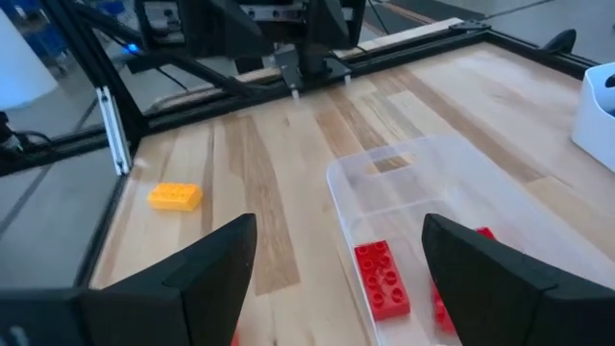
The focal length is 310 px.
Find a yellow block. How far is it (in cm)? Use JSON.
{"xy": [178, 197], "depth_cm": 40.4}
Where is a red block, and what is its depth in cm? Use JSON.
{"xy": [385, 289], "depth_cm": 25.7}
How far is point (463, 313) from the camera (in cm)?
8.2
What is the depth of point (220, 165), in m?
0.476
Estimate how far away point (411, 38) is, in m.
0.680
